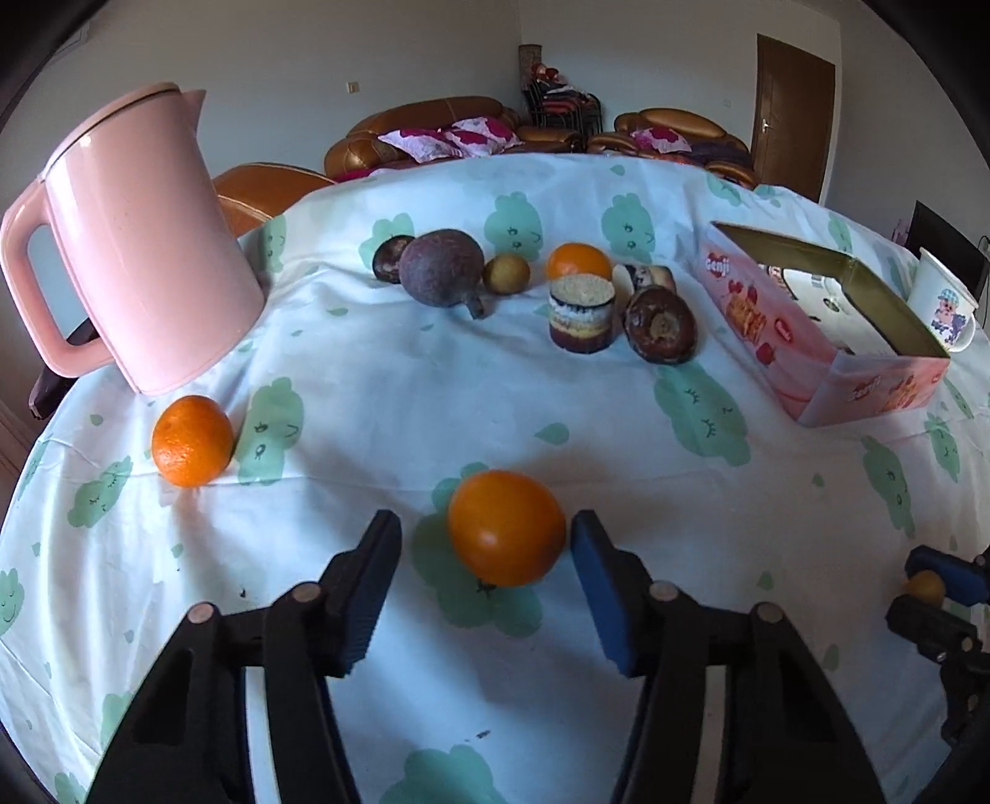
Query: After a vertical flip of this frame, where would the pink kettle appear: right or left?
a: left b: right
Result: a
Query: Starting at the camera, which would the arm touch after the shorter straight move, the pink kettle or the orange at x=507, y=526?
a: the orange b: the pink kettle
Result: a
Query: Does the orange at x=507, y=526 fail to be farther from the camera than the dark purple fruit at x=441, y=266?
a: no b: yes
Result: b
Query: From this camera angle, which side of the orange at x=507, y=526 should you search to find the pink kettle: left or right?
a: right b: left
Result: b
